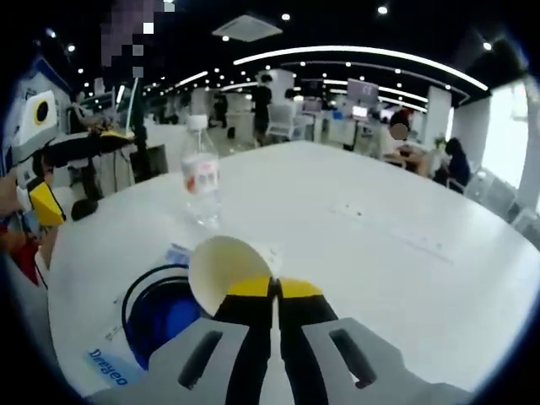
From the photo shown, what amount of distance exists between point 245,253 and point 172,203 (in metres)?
0.29

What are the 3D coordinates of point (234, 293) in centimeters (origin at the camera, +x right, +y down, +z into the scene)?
(-2.3, 5.5, 9.2)

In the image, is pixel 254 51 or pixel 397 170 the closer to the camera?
pixel 397 170

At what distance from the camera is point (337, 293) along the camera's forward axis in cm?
18.1

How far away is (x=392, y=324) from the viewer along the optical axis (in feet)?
0.43

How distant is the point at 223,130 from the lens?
447.1 cm

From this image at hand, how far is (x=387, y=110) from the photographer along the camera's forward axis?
12.084 feet

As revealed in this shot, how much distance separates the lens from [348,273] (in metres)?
0.21

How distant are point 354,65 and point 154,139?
4.94 meters

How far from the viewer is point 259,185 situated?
0.43 m

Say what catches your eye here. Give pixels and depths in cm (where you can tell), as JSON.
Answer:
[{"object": "cable packet", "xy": [110, 358]}, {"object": "bottle", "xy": [201, 182], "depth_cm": 24.5}, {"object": "paper cup", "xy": [226, 268], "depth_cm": 12.1}]

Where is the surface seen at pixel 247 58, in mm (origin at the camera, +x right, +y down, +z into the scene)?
(-677, -3626, 3536)

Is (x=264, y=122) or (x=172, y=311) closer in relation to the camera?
(x=172, y=311)

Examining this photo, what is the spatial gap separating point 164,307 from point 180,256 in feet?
0.24

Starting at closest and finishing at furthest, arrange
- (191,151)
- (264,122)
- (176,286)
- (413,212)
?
(176,286)
(191,151)
(413,212)
(264,122)

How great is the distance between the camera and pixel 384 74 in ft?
10.99

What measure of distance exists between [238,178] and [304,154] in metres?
0.36

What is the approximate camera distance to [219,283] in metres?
0.12
